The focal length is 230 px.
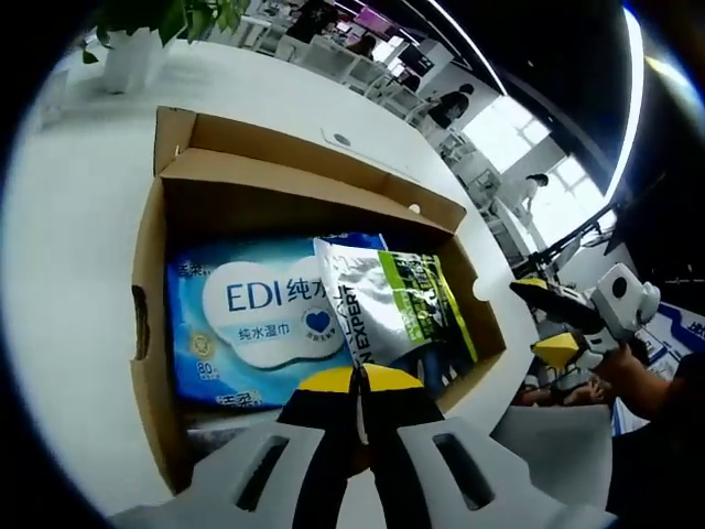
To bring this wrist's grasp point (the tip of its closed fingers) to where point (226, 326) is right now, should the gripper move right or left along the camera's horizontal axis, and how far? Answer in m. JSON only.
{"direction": "left", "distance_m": 0.081}

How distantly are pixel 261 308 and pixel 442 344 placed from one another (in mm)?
135

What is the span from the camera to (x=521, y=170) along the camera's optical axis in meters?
3.875

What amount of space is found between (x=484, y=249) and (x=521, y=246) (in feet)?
5.322

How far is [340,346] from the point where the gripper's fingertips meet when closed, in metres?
0.030

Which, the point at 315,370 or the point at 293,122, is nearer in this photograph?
the point at 315,370

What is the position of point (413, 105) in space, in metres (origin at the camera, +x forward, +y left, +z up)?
(2.754, -0.762, 2.282)

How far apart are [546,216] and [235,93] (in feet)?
16.979

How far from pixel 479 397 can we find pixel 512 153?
18.261 feet

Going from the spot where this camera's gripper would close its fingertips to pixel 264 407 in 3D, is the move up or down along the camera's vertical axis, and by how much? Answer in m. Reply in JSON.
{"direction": "down", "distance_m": 0.039}

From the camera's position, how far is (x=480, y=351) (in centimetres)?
22.5

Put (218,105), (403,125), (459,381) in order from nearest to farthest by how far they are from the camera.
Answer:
(459,381) < (218,105) < (403,125)

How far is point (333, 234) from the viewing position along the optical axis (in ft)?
0.591

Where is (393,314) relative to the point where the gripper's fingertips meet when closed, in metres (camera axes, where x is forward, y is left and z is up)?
(0.022, -0.024, 0.017)

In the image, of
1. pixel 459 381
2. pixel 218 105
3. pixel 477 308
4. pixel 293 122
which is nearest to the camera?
pixel 459 381

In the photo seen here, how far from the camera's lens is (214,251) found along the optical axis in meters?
0.138

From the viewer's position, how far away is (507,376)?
14.17 inches

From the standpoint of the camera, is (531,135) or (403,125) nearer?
(403,125)

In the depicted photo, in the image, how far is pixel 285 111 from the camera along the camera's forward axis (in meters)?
0.373

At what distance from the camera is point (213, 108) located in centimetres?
25.7

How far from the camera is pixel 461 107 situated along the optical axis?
99.23 inches

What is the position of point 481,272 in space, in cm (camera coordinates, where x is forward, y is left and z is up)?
(52.0, -29.8, -2.4)

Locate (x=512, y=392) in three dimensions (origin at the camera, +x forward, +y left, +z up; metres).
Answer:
(0.346, -0.310, -0.264)

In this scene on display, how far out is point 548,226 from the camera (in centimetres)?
352.6

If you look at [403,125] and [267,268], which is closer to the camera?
[267,268]

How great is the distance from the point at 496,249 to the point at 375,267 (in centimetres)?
75.2

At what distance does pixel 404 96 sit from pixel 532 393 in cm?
346.8
